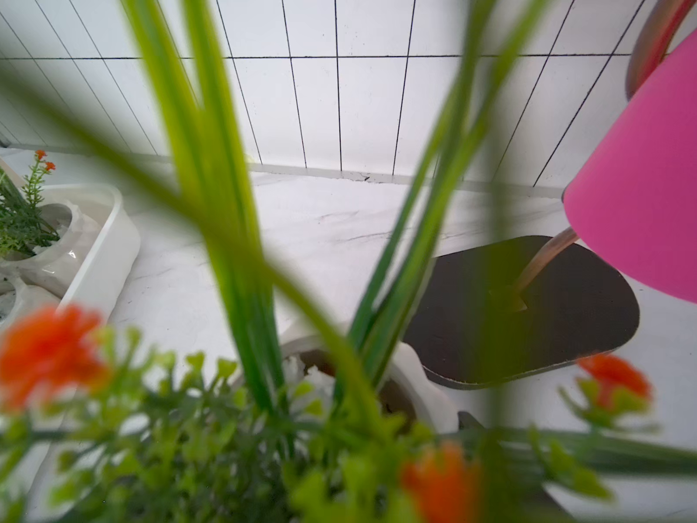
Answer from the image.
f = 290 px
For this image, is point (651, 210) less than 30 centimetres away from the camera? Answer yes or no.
yes

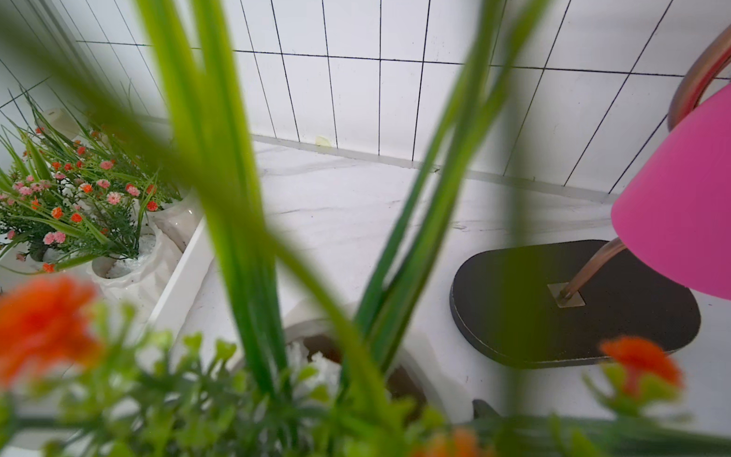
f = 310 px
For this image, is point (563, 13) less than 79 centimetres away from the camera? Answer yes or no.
yes

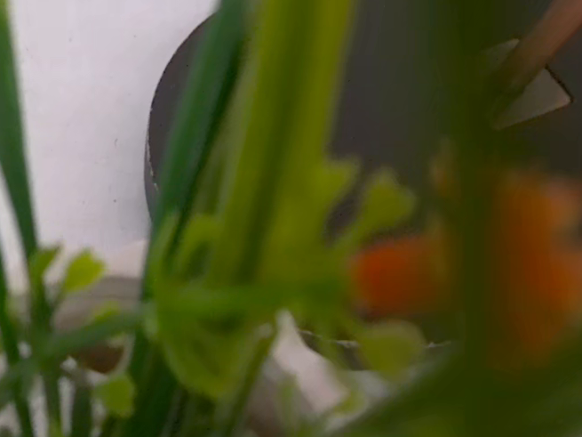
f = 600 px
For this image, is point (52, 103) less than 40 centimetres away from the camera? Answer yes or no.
yes

